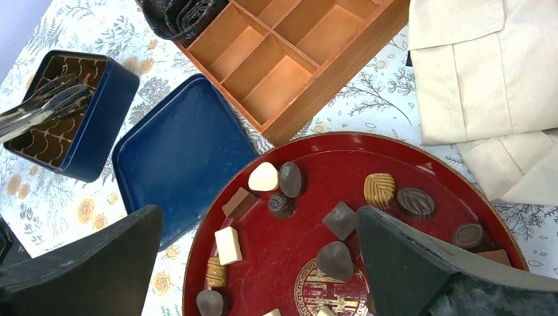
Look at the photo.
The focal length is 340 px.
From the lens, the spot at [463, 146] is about 0.309 m away.
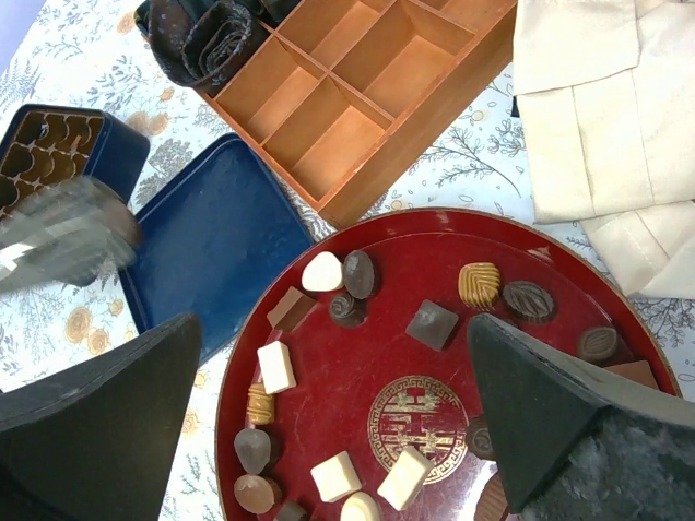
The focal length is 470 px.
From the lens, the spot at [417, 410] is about 0.320 m away.
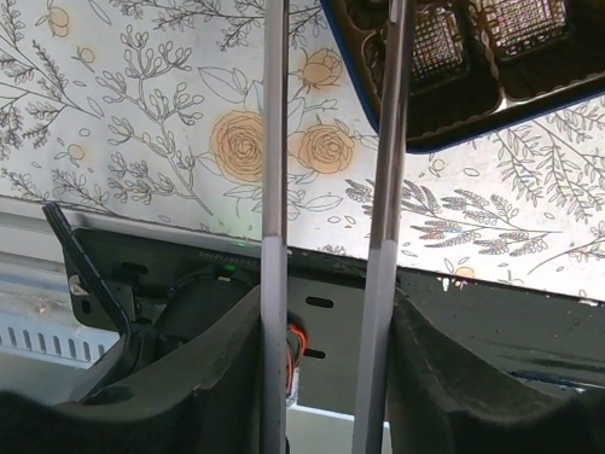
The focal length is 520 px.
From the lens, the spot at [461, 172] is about 0.254 m away.
